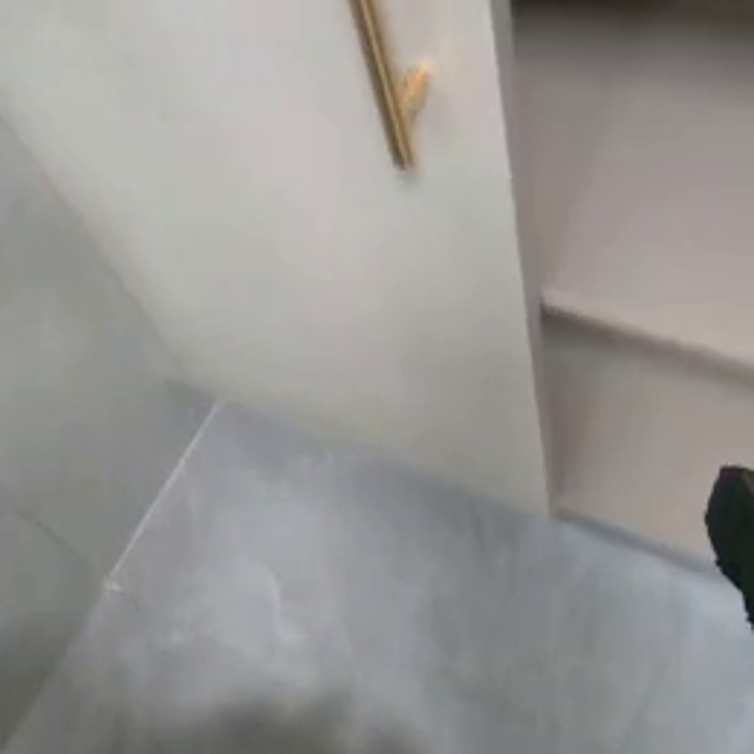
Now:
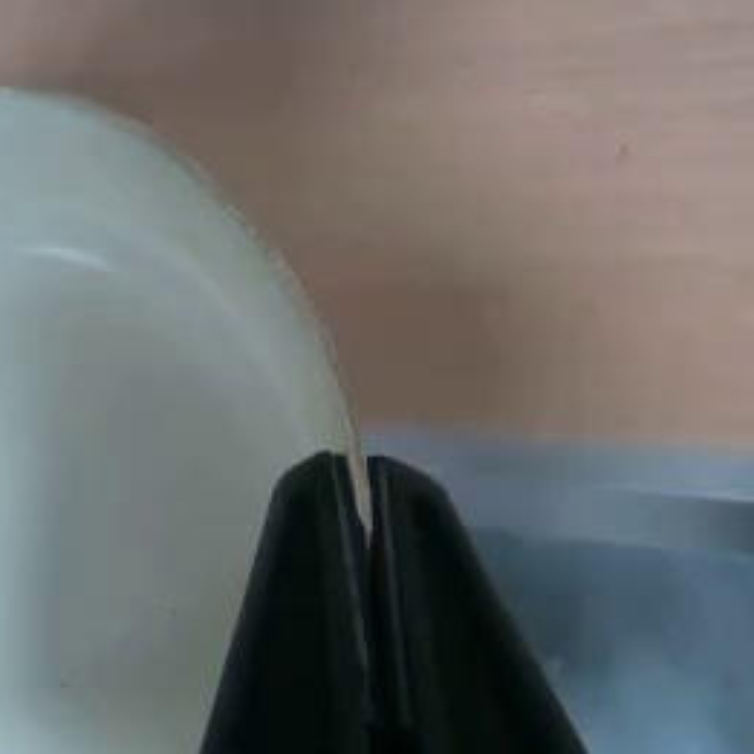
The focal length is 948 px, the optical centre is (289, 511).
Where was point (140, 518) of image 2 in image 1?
out of view
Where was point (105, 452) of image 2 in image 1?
out of view
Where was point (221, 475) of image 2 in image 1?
out of view
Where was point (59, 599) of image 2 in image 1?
out of view
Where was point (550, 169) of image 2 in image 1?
out of view
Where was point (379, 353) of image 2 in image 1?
out of view
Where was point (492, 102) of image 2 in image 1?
out of view
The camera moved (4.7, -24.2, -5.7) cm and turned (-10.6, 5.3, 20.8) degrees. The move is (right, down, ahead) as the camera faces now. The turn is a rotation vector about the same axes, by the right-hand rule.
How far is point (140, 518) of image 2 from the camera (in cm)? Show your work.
Match in image 1: out of view, so can't triangulate
Depth ≈ 18.6 cm
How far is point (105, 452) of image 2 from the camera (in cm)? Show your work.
Match in image 1: out of view, so can't triangulate
Depth ≈ 18.7 cm
